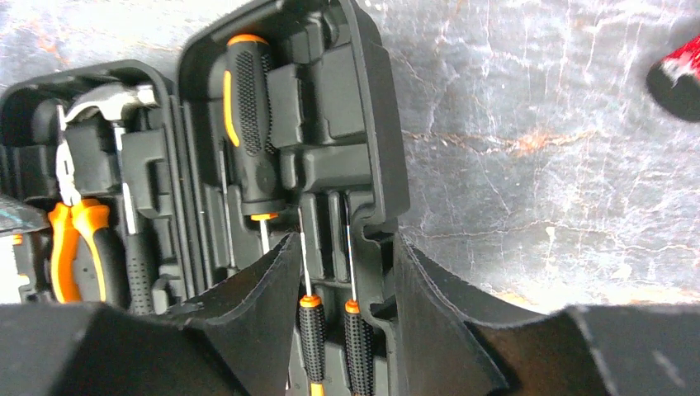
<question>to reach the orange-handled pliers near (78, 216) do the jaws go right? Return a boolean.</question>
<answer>False</answer>
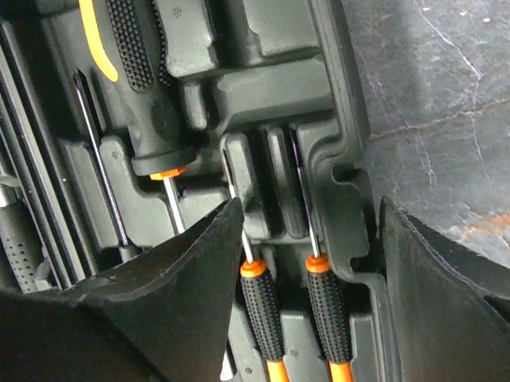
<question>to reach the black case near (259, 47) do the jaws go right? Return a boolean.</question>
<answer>False</answer>
